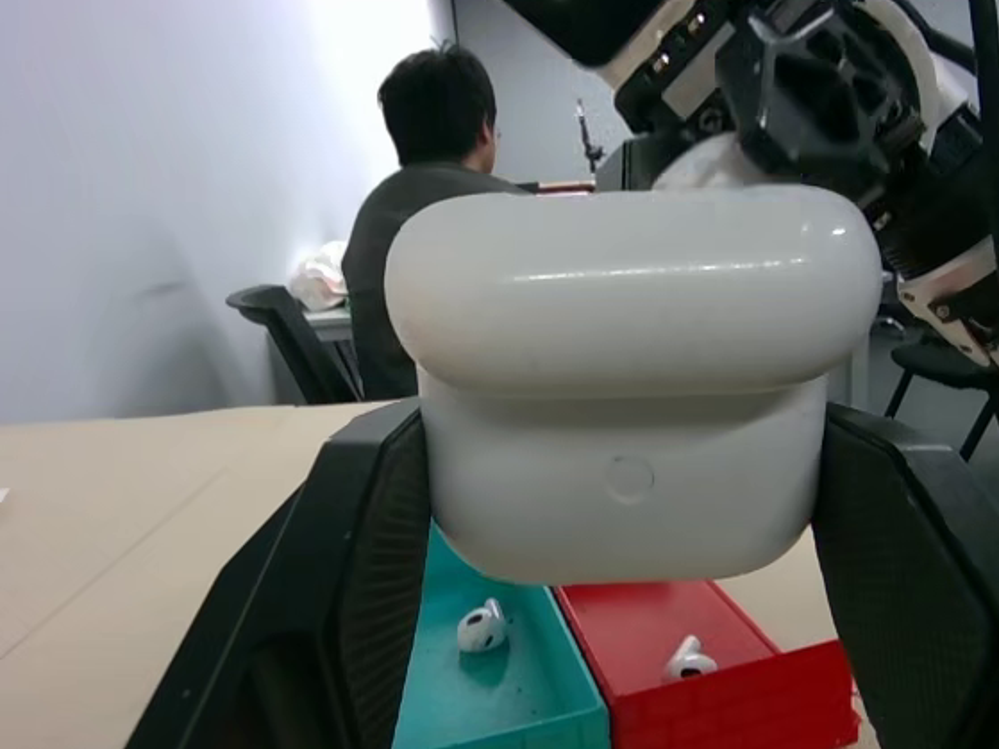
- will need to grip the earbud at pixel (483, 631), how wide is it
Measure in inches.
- 0.8 in wide.
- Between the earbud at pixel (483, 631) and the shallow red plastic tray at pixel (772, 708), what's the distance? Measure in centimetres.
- Just about 12.4 cm.
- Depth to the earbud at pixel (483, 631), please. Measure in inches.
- Somewhere near 11.8 in.
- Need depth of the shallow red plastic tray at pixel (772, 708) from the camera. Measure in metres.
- Approximately 0.231 m.
